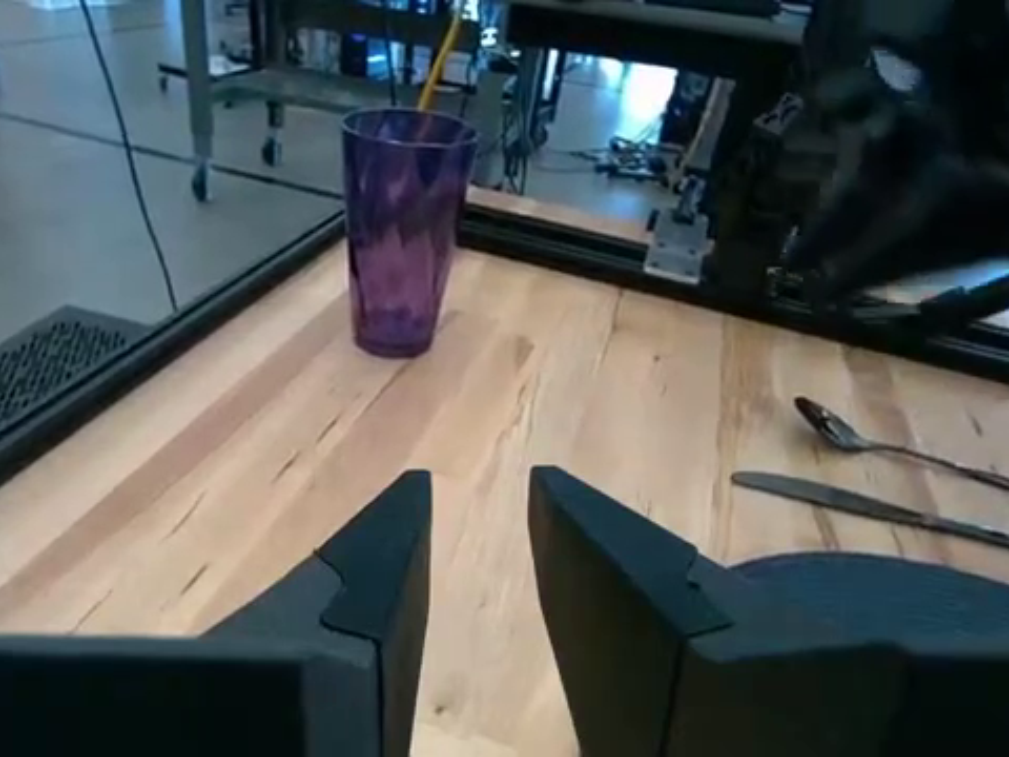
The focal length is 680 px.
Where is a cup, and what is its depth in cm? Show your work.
Pixel: (406, 232)
Endpoints: (409, 110), (409, 356)
Size in the image = 356 − 110 = 246 px
Actual size ≈ 16.9 cm
Distance from the camera = focal length × actual size ÷ size in the image = 680 × 16.9 ÷ 246 = 46.7 cm
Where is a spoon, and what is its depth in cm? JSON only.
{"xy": [829, 427], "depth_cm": 45.9}
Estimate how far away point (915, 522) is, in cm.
40.6
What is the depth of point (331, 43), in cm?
333.6
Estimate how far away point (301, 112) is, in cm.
407.6
